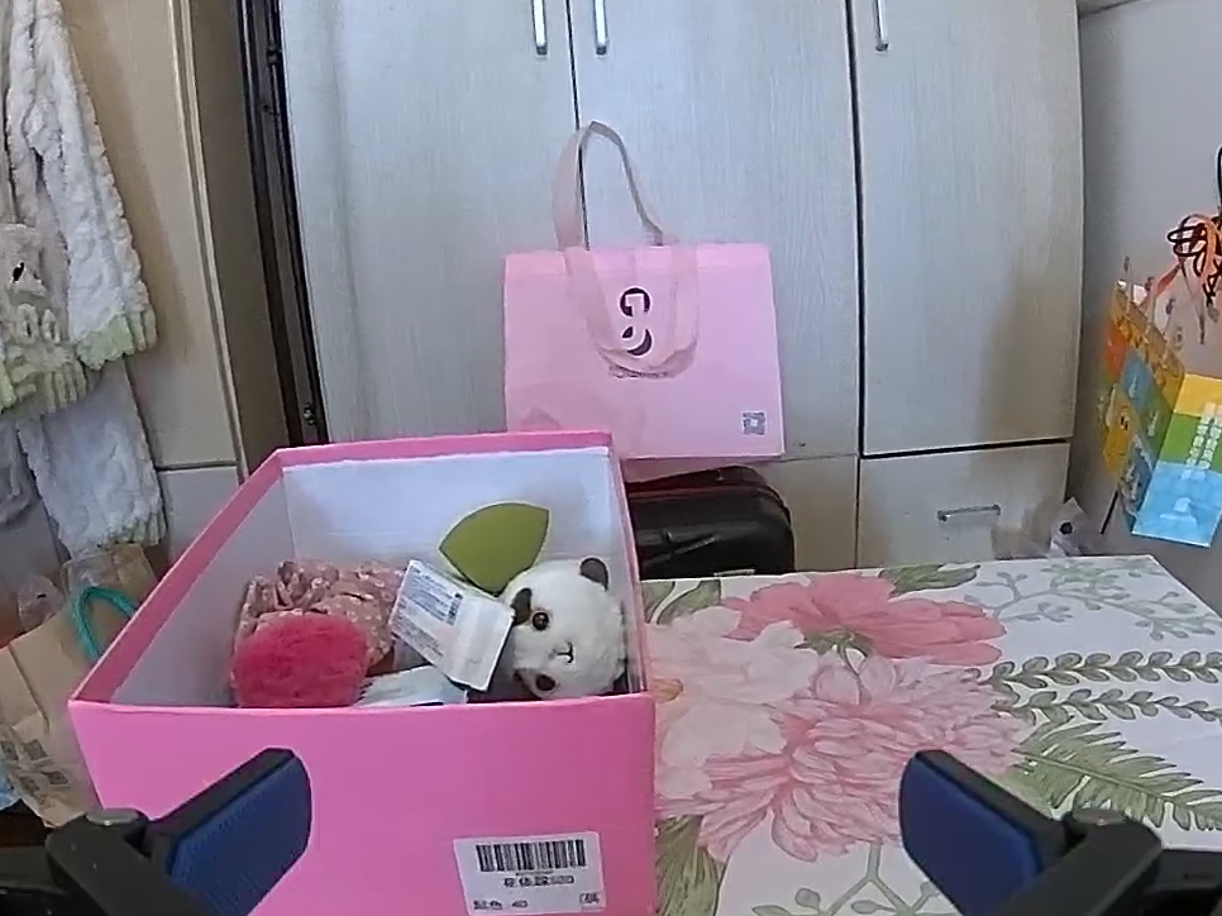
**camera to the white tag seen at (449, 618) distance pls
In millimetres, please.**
The camera is 442 mm from the white tag seen at (449, 618).

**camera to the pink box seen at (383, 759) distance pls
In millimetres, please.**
The camera is 290 mm from the pink box seen at (383, 759).

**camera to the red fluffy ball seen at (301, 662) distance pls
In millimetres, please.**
The camera is 399 mm from the red fluffy ball seen at (301, 662).

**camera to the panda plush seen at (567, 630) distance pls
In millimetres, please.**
The camera is 439 mm from the panda plush seen at (567, 630).

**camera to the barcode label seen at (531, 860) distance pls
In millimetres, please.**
The camera is 309 mm from the barcode label seen at (531, 860).

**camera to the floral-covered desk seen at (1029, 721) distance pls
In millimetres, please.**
The camera is 434 mm from the floral-covered desk seen at (1029, 721).

